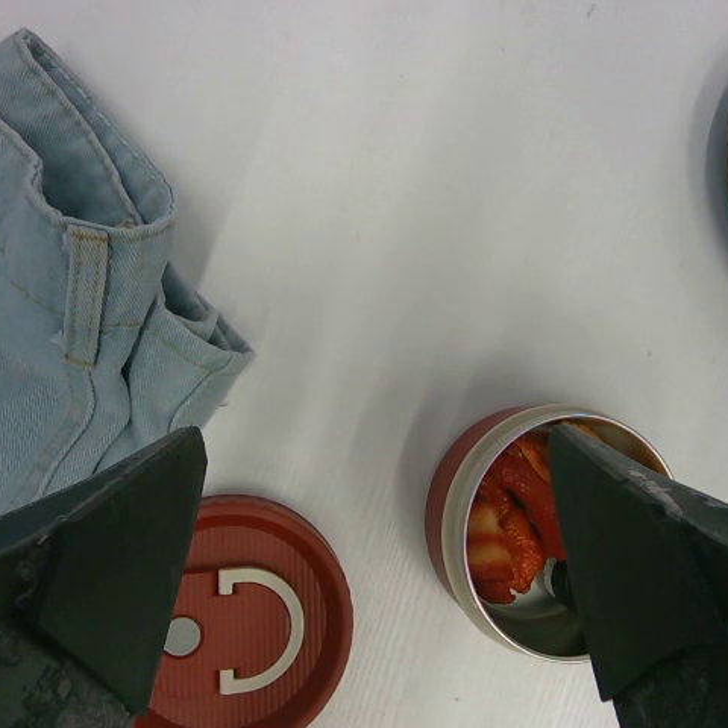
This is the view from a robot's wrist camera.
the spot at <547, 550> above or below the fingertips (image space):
below
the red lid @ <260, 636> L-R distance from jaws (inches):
2.0 left
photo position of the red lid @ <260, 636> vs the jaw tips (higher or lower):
lower
